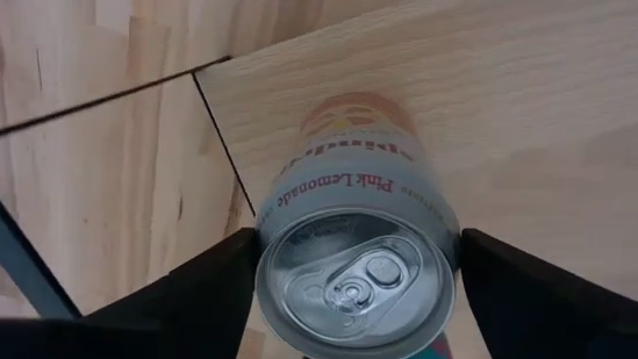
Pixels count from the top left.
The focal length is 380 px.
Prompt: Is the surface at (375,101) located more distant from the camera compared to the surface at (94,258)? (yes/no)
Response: No.

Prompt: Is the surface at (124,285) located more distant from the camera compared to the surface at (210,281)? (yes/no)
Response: Yes.

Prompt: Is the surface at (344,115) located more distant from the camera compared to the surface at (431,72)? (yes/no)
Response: No.

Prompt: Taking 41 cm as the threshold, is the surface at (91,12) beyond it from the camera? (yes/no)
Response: No.

